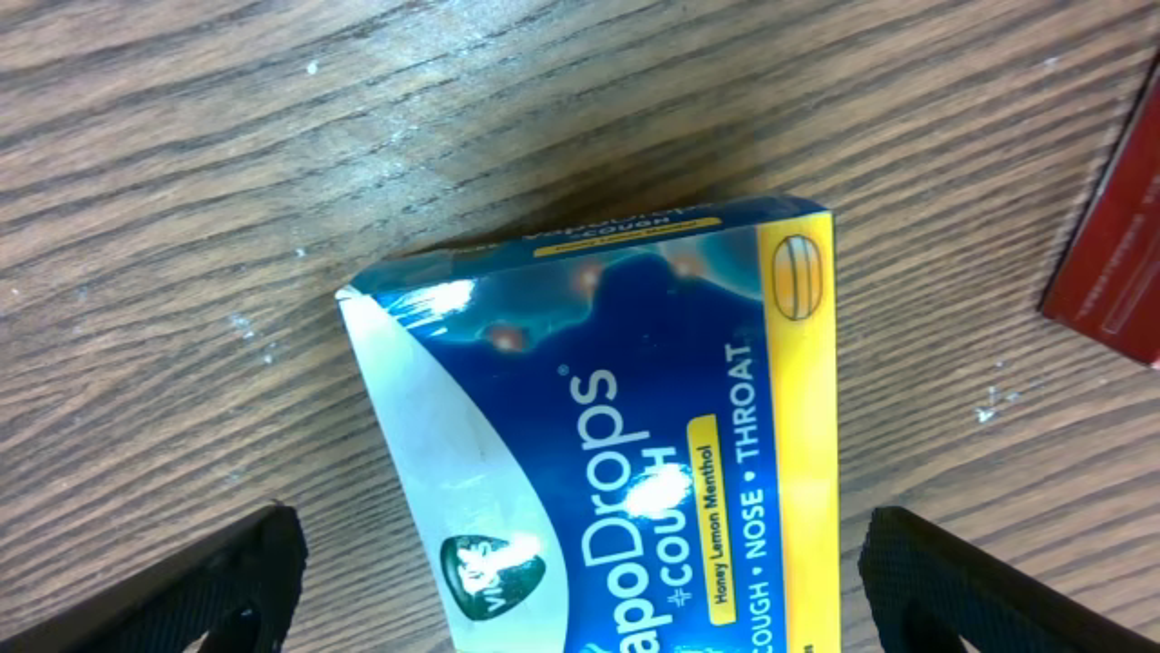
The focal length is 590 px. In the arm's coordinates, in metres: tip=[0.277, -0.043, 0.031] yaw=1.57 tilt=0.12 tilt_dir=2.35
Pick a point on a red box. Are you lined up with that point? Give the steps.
Red box: at (1101, 300)
Spot straight below the gripper: (569, 501)
Offset right in the image ≈ 0.108 m
Offset up in the image ≈ 0.030 m
Image right, in the arm's axes = (cos(yaw), sin(yaw)) = (cos(1.57), sin(1.57)) = (0.001, 1.000)
Image up, in the arm's axes = (-sin(yaw), cos(yaw)) = (-1.000, 0.001)
Move = offset right * image right + offset up * image up = 0.108 * (0.001, 1.000) + 0.030 * (-1.000, 0.001) = (-0.030, 0.108) m
New position = tip + move = (0.277, -0.043) + (-0.030, 0.108) = (0.247, 0.065) m
Length of the move = sqrt((-0.030)^2 + 0.108^2) = 0.112 m
Lined up (within 0.02 m)? 0.112 >= 0.02, so no
